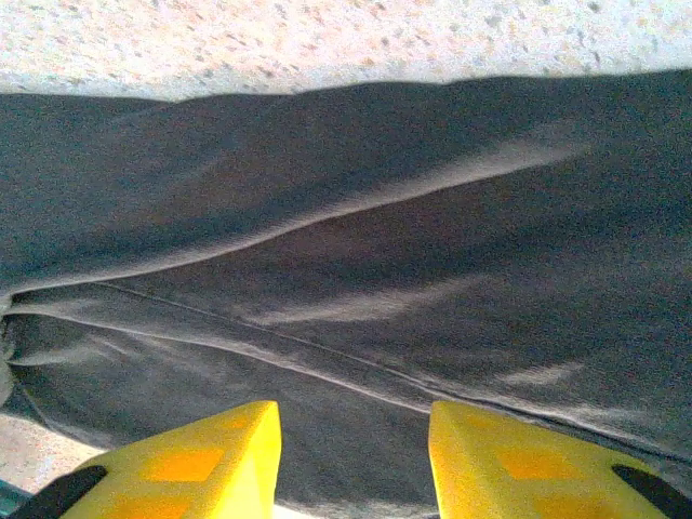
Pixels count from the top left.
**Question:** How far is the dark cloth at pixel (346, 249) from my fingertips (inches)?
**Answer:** It measures 3in.

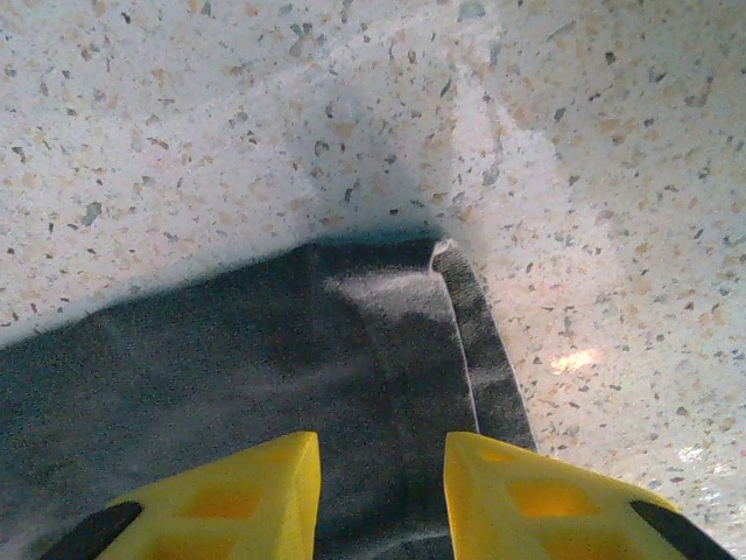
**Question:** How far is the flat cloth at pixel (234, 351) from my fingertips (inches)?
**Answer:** It measures 2in.

